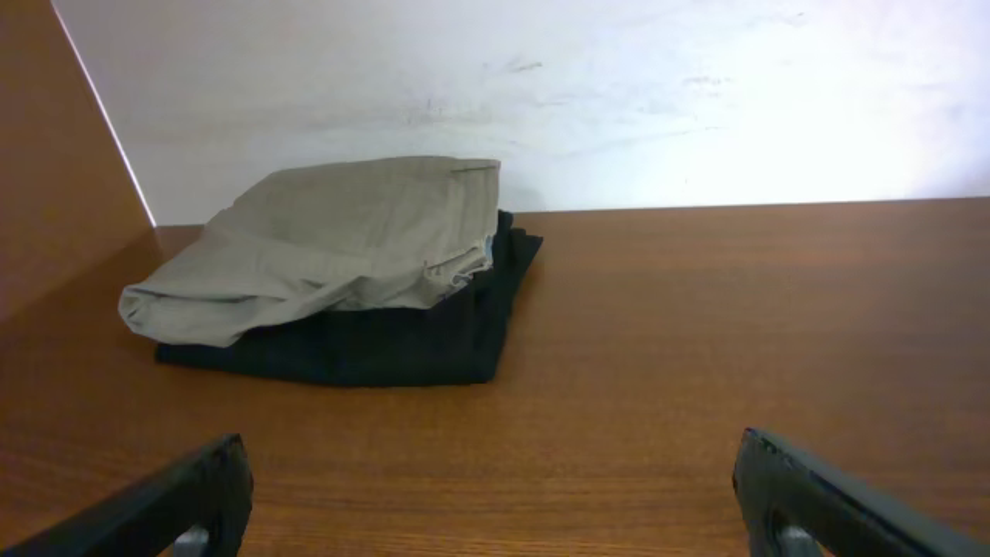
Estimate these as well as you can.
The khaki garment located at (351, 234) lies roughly 0.382 m from the fingertips.
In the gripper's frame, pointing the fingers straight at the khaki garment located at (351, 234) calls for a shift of 0.129 m left and 0.088 m down.
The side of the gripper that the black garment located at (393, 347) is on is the left.
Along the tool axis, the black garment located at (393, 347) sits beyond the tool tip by 0.232 m.
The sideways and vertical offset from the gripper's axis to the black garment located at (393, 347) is 0.074 m left and 0.130 m down.
